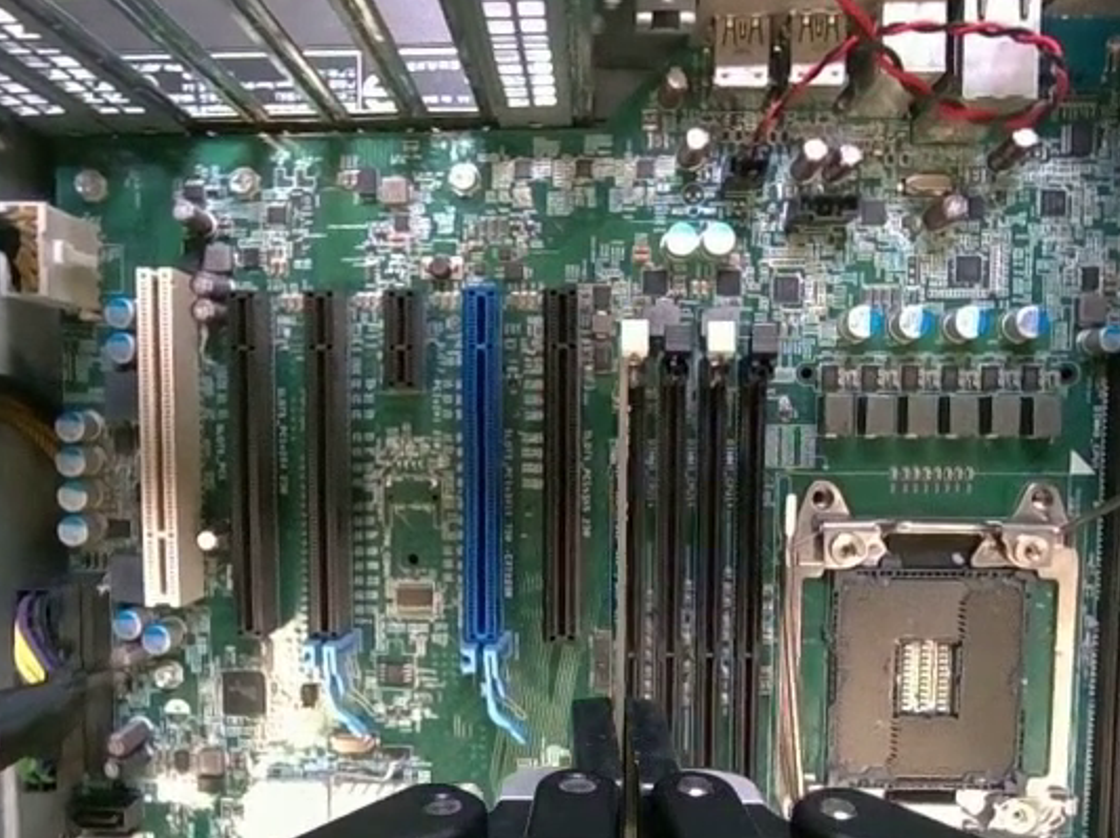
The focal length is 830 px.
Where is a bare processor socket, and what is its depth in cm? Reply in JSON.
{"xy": [923, 679], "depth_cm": 21.4}
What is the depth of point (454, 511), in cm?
21.9
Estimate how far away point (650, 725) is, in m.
0.142
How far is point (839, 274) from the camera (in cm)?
21.0
